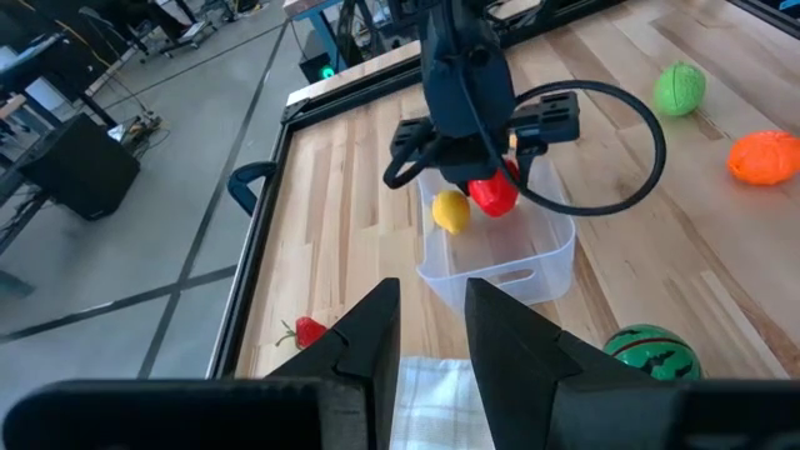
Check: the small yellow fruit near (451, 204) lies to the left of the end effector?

no

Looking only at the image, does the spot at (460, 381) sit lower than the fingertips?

yes

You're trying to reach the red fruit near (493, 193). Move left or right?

right

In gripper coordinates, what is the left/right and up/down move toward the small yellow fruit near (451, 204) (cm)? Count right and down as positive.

[4.5, 7.8]

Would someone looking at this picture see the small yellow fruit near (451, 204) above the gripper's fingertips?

yes

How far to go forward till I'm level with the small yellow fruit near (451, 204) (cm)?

35.5

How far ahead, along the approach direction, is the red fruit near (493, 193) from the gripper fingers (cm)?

31.0

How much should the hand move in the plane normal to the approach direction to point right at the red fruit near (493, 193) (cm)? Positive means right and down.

[8.2, 5.3]

